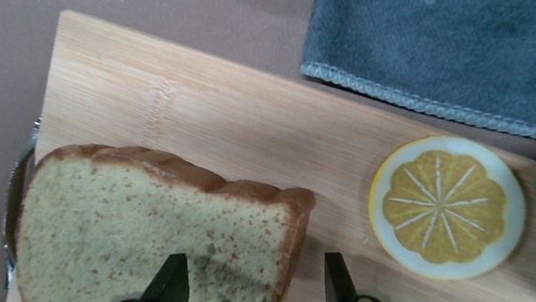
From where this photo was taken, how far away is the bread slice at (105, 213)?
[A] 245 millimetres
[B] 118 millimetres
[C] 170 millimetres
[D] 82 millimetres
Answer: C
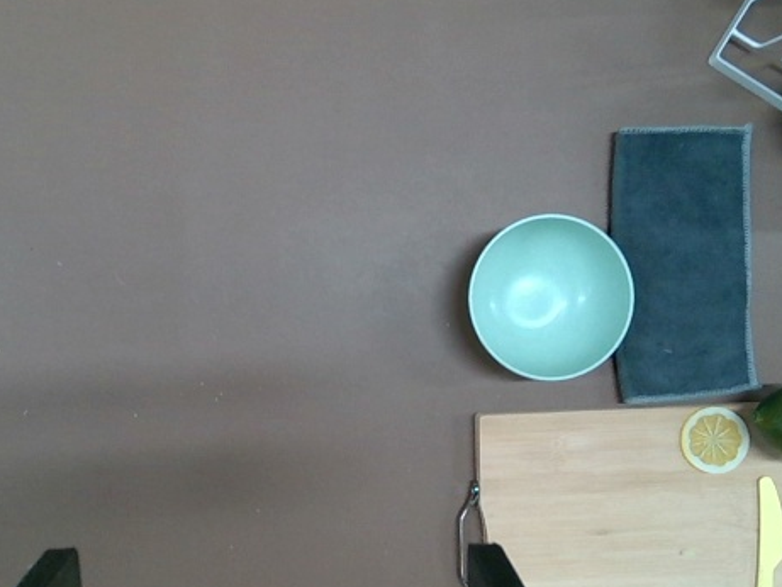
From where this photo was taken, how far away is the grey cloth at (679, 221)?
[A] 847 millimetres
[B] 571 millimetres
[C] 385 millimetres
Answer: B
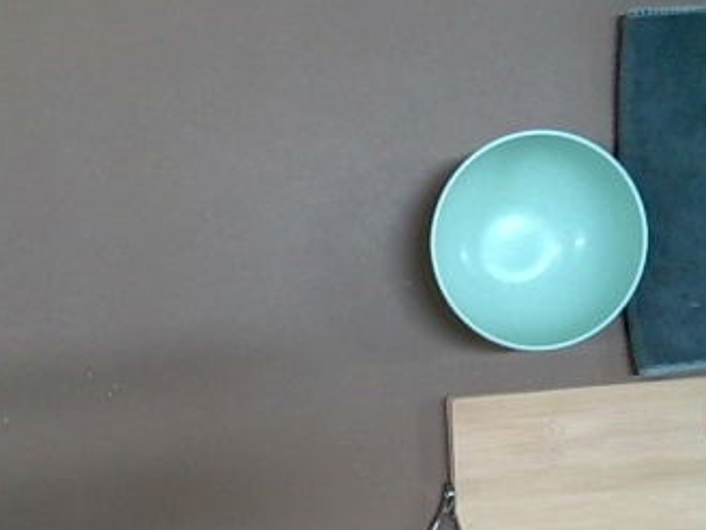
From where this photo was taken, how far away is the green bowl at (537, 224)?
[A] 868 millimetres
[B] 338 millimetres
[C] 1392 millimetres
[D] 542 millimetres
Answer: D
